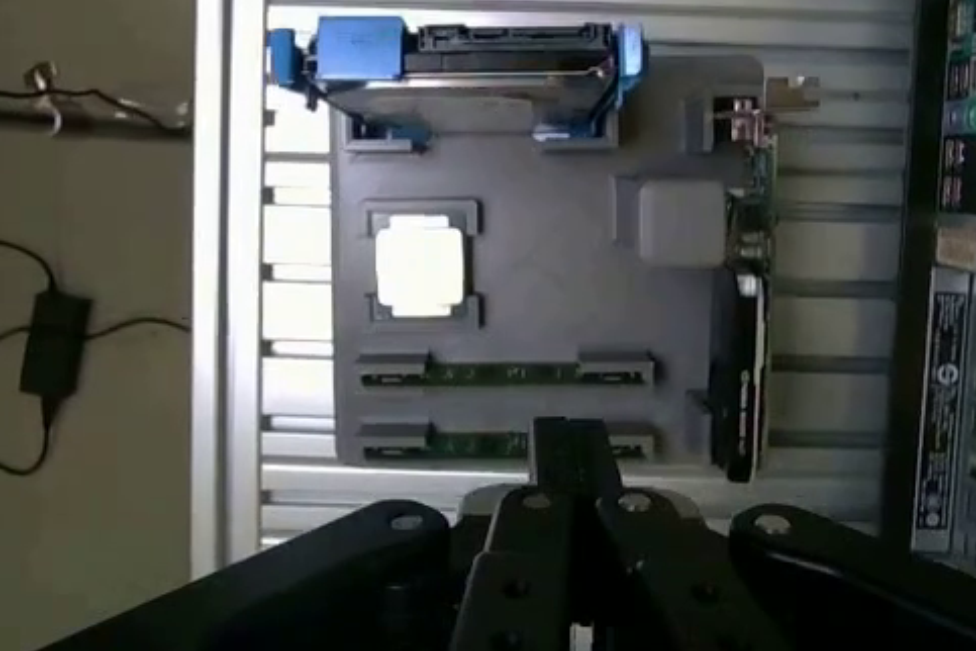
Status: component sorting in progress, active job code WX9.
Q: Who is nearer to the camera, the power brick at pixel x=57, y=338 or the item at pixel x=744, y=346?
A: item at pixel x=744, y=346
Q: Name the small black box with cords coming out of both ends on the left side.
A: A power adapter
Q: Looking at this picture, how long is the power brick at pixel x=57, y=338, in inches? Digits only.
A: 7.1
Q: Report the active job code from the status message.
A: The active job code is WX9.
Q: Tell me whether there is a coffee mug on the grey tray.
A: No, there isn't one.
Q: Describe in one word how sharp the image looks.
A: Blurry
